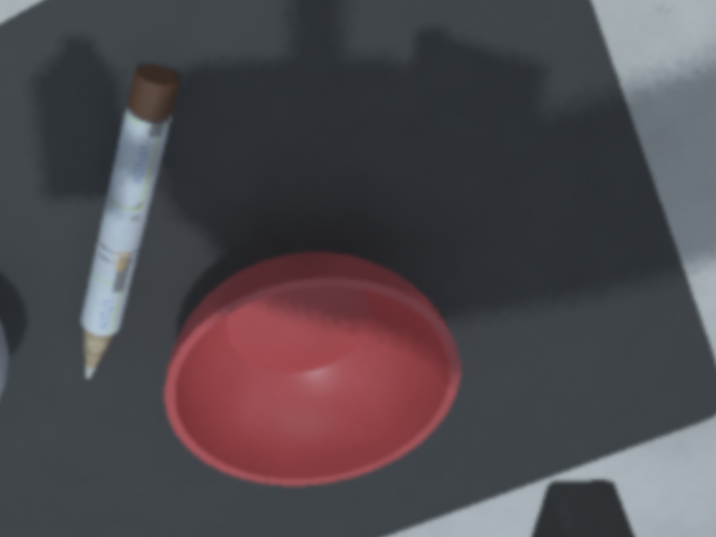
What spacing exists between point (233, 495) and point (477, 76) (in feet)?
0.653

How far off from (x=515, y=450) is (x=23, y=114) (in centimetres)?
23.6

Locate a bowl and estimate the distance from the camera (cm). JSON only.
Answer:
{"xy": [311, 371], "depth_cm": 38.2}

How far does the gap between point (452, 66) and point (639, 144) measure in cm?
6.9

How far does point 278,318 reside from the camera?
0.363 m

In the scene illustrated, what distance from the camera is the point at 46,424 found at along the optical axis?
38.3cm

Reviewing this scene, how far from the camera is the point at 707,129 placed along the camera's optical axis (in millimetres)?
349

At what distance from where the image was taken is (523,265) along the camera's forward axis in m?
0.371

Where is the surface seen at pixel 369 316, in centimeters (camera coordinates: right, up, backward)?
(0.3, -1.6, -36.9)

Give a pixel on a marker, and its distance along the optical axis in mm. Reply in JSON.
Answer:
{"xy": [127, 205], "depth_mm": 310}

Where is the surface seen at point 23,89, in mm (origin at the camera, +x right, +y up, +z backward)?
(-95, 51, -293)

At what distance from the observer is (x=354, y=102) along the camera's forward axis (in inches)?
12.48

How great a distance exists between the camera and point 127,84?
0.980ft

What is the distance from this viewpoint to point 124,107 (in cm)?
30.3

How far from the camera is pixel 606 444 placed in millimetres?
441
